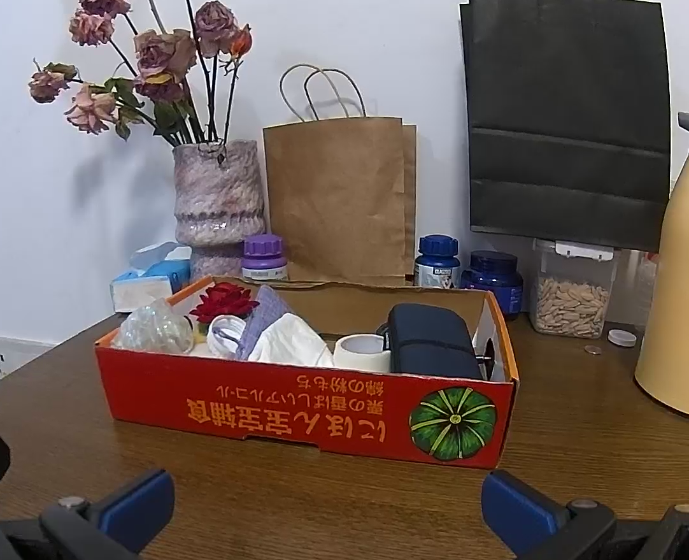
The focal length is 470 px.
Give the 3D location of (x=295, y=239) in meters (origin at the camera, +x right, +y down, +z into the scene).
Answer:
(-0.068, -0.058, 0.668)

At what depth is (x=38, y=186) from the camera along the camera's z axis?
0.847 meters

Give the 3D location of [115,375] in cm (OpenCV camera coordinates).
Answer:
(-18.6, 7.2, 34.7)

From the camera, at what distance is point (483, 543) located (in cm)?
23.4

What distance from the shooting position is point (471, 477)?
295 mm

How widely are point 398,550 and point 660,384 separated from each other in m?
0.327

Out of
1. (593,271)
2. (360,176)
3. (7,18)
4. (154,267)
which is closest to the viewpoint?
(593,271)

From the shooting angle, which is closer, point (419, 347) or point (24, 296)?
point (419, 347)

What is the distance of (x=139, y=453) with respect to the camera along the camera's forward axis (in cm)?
31.8

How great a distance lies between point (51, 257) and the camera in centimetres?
88.1

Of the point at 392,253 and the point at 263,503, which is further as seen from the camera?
the point at 392,253

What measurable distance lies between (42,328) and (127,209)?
40.3 centimetres

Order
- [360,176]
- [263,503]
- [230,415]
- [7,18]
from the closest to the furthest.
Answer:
[263,503] → [230,415] → [360,176] → [7,18]

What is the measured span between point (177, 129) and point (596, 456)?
24.97 inches

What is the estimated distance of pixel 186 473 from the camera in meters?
0.299

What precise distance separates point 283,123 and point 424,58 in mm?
231

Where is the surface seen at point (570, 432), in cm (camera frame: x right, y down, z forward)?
(19.0, 12.0, 34.8)

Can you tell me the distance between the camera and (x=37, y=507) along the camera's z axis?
24.6cm

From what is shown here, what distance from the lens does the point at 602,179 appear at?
497mm

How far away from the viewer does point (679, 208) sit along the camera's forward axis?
36.9cm

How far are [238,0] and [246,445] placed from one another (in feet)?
2.204

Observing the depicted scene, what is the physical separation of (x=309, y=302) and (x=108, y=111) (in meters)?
0.379

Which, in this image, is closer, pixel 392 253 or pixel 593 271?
pixel 593 271
